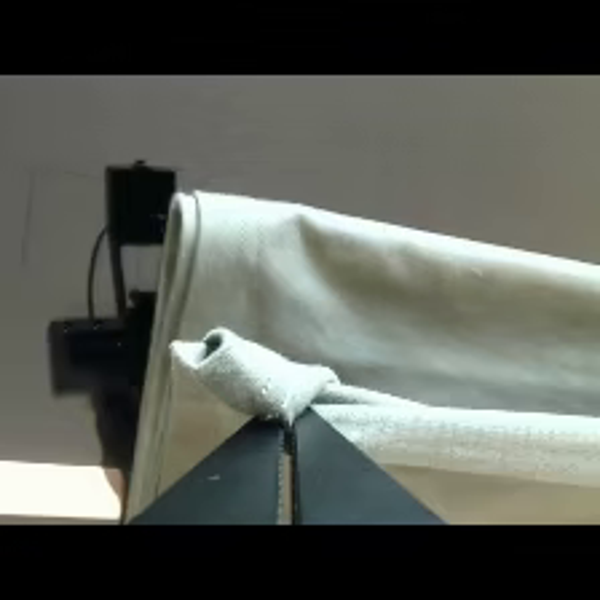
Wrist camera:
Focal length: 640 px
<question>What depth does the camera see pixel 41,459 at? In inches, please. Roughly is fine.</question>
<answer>I'd estimate 9 in.</answer>
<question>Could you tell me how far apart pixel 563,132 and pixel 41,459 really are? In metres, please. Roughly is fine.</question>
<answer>It's about 0.22 m.</answer>
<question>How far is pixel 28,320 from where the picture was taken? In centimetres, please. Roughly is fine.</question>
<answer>Somewhere near 21 cm.</answer>
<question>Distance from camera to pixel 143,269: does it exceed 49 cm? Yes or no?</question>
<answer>no</answer>
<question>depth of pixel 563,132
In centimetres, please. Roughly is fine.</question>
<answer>24 cm or so.</answer>
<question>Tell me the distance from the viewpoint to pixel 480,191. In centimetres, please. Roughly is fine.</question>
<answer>Pixel 480,191 sits about 23 cm away.</answer>
